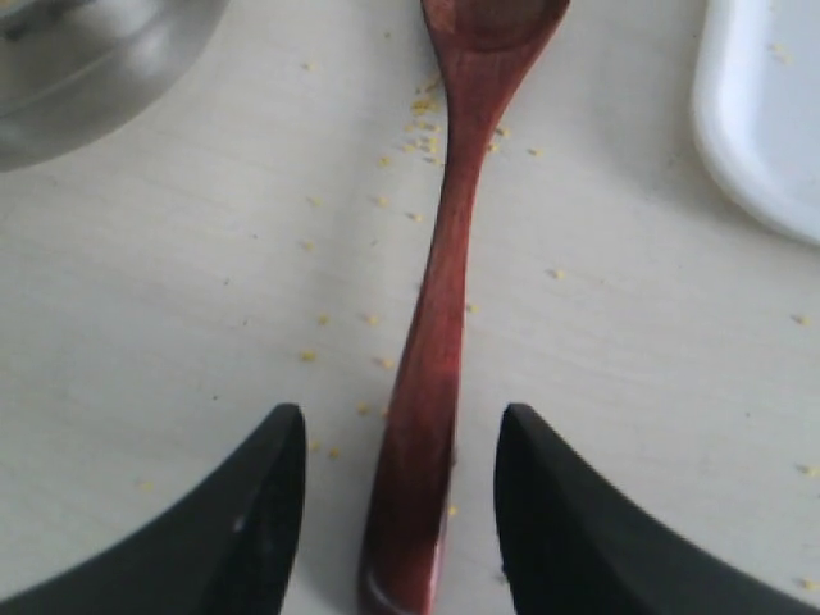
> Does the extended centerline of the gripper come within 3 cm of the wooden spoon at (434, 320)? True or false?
True.
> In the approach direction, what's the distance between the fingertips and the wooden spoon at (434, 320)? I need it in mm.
29 mm.
